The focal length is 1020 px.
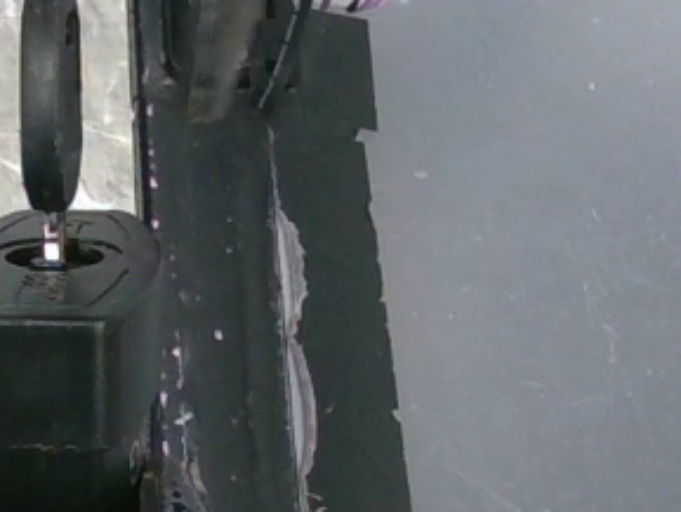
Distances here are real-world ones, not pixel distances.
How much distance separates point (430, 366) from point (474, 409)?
0.099 feet

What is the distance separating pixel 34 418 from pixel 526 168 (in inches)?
19.42

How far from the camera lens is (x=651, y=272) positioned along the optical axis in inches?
23.43

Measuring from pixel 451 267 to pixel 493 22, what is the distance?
0.157 meters

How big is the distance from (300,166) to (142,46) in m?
0.098

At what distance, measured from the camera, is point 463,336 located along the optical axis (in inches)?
20.57

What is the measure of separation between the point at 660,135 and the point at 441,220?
166 millimetres

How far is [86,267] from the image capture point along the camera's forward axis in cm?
12.1

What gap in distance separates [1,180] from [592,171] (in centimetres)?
32.6

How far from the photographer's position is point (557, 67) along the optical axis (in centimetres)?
62.1

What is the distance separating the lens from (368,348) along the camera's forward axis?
49.4cm

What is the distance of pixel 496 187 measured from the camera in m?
0.568

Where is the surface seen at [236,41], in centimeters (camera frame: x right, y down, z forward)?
(-1.2, -2.3, 11.5)

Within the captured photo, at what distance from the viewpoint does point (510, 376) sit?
0.527 meters

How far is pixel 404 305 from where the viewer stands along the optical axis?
1.682 feet

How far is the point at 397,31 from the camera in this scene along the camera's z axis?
0.576 m

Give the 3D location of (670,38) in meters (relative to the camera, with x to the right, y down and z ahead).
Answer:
(0.188, -0.126, 0.672)

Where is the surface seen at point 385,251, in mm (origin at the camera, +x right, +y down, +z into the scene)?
(19, -2, 519)
